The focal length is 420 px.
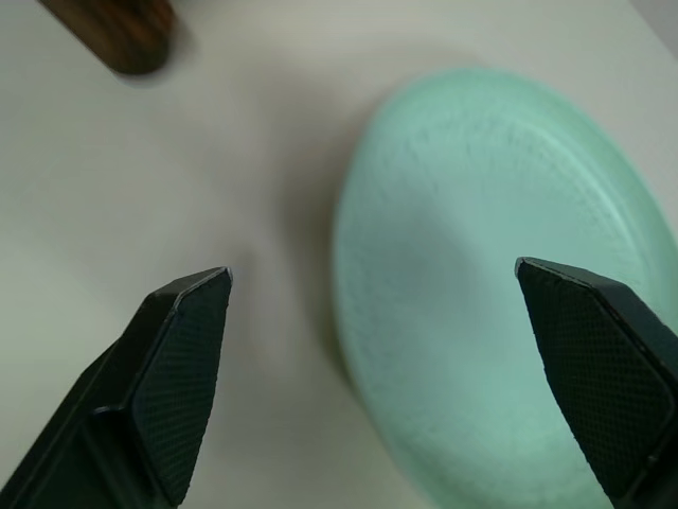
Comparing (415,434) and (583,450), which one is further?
(415,434)

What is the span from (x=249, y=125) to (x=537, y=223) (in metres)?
0.144

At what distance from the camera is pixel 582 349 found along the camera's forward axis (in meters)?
0.076

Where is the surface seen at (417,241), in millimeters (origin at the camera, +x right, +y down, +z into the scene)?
(33, -5, 167)

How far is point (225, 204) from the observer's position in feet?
0.464

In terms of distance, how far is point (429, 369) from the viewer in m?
0.152

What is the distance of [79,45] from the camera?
14.0cm

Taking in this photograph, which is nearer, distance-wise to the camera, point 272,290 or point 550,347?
point 550,347

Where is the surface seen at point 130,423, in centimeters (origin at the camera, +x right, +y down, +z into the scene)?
(-2.8, 2.3, 5.7)

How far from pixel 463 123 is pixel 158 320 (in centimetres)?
16.7

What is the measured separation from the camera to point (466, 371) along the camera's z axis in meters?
0.159

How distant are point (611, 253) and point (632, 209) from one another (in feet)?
0.088

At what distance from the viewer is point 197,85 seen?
5.89 inches

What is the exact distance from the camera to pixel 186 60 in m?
0.150

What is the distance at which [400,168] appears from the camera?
0.558 feet

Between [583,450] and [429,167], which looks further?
[429,167]
